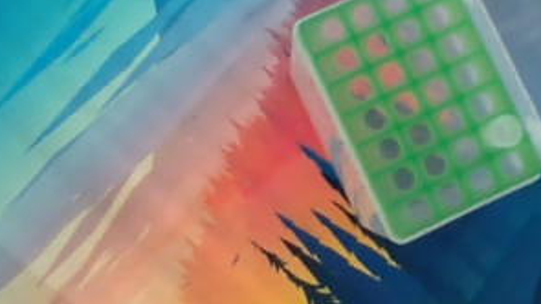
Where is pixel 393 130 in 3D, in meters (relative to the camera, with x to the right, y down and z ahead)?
(0.063, -0.011, 0.420)

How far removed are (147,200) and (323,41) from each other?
0.616ft

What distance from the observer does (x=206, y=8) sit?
1.828ft

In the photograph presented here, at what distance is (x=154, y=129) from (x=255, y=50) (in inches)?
3.37

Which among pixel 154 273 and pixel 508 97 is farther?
pixel 154 273

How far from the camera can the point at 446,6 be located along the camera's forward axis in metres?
0.424

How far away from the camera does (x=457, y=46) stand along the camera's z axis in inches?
16.62

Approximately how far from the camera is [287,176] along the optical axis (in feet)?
1.810

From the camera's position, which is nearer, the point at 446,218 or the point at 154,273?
the point at 446,218

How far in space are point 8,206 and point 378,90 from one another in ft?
0.872

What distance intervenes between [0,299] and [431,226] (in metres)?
0.288

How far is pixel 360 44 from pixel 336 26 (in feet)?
0.051

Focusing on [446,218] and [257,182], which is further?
[257,182]

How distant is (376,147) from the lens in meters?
0.421

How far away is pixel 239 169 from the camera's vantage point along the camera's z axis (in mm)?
551

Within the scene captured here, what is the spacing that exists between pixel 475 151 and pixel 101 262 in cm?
25.9

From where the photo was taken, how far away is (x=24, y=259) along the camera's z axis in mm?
543

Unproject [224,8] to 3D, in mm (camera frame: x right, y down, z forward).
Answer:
(-31, -97, 558)

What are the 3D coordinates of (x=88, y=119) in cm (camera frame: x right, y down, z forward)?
(-12.0, -2.1, 55.0)

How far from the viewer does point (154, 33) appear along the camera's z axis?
555mm

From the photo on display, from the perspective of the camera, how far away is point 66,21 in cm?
55.4
